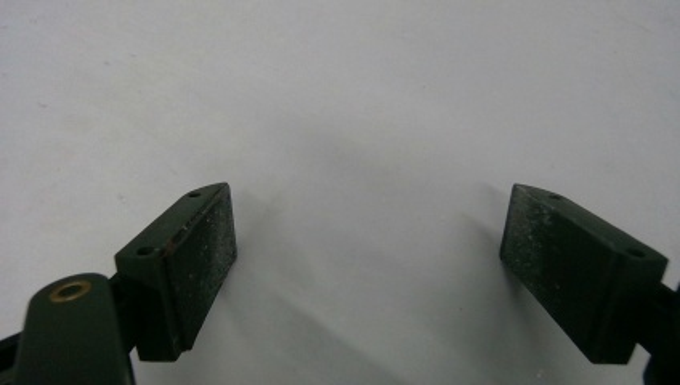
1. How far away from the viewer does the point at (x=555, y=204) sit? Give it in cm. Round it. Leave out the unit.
7
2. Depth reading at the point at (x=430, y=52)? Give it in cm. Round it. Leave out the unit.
14
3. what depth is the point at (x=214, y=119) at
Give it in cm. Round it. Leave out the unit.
12
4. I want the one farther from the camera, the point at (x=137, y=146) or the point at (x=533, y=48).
point at (x=533, y=48)
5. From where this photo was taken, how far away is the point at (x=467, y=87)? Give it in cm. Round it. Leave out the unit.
13
